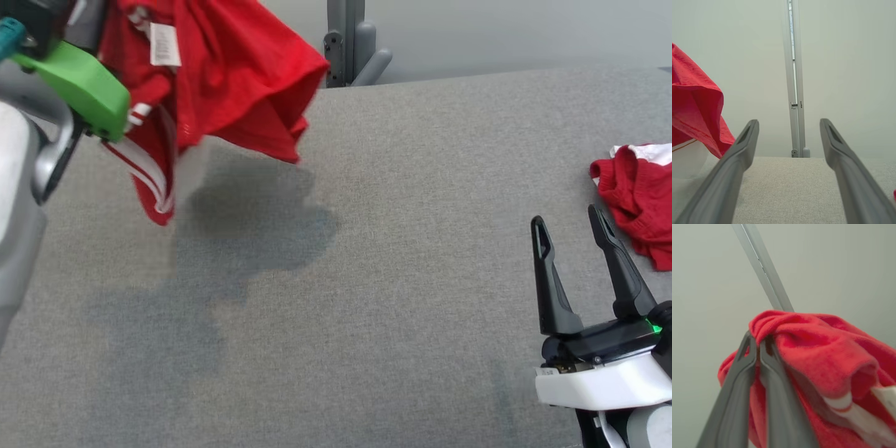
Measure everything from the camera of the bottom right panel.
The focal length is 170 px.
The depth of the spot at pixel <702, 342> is 53.6 centimeters.
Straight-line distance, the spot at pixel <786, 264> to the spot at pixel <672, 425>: 69.9 centimeters.
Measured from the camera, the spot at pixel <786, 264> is 60.1 centimeters away.
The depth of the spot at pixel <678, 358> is 51.5 centimeters.
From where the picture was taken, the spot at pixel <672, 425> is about 55.2 centimeters away.
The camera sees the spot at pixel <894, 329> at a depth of 86.4 centimeters.
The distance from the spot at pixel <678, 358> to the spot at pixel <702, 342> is 9.5 centimeters.
